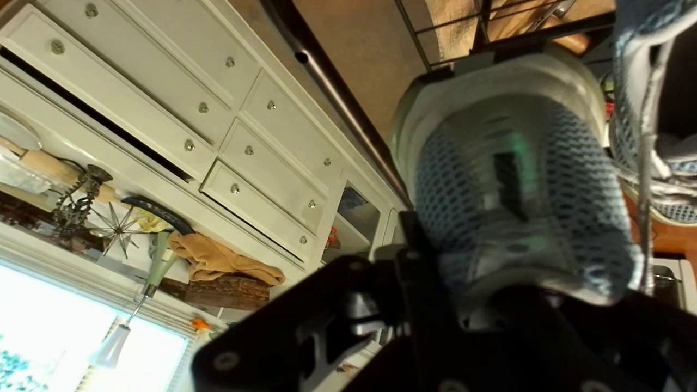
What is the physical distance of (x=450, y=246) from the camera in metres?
0.117

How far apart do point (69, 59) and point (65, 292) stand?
36.06 inches

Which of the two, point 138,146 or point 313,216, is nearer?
point 138,146

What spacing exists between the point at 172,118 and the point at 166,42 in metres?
0.288

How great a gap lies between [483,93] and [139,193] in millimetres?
1450

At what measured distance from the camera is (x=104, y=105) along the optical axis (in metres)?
1.180

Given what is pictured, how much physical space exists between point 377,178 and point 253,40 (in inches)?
42.88

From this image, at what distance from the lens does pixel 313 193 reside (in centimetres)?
197.9

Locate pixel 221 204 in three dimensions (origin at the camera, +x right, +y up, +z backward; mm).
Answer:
(-498, -26, -1535)

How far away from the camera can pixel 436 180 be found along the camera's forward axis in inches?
5.04

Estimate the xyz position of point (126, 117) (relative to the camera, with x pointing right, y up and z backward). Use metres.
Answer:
(-0.691, 0.245, -1.228)

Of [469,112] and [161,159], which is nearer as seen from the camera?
[469,112]

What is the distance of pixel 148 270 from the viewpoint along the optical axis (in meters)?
1.650

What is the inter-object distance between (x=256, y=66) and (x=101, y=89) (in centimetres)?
70.4

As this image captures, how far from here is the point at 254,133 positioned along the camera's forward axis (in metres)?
1.710

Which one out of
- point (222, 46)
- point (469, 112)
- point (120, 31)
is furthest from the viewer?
point (222, 46)

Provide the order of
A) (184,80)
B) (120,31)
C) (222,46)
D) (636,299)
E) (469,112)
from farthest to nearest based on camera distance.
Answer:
(222,46)
(184,80)
(120,31)
(469,112)
(636,299)

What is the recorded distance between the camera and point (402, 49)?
1657 millimetres

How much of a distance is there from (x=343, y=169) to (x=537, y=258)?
209.8 cm

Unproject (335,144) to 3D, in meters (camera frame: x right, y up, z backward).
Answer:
(-0.086, 0.290, -2.159)

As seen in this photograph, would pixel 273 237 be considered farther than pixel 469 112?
Yes

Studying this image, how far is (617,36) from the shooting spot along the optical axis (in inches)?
6.34

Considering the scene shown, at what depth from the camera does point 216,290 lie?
5.494ft
